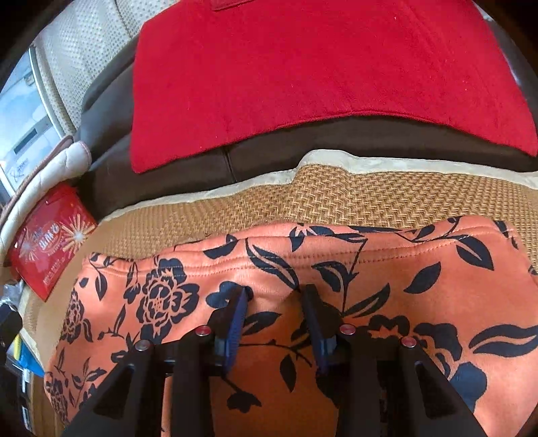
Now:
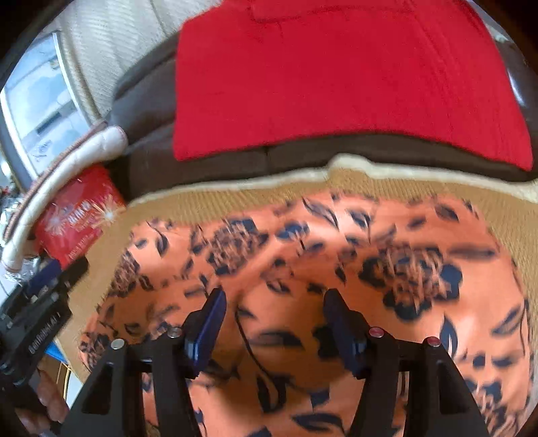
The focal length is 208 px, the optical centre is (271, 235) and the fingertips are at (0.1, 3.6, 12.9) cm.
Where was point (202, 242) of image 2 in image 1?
[135, 285]
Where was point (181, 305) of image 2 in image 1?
[108, 369]
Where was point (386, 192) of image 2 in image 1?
[372, 191]
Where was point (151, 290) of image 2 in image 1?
[91, 341]
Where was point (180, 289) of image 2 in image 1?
[110, 348]
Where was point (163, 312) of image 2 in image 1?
[97, 370]
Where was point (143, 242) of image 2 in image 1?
[85, 281]
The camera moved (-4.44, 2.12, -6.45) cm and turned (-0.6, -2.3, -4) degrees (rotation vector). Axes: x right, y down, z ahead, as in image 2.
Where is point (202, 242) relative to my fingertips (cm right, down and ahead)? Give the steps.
Match in image 1: (135, 285)
Lens distortion: too large to triangulate
Estimated depth: about 24.5 cm
Right of the camera: about -8.5 cm
Down from the camera: about 0.9 cm
Offset = (right, down, depth) - fingertips = (-8.5, 0.9, 24.5) - (0.1, 3.6, 12.9) = (-8.6, -2.7, 11.6) cm
Between the fingers? no
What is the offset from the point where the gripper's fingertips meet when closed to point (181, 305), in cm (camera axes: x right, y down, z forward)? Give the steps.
Match in image 1: (108, 369)
Lens distortion: too large to triangulate
Estimated depth: about 18.2 cm
Right of the camera: about -8.8 cm
Down from the camera: about 6.9 cm
Offset = (right, down, depth) - fingertips = (-8.8, 6.9, 18.2) - (0.1, 3.6, 12.9) = (-8.9, 3.3, 5.3) cm
Between the fingers? no
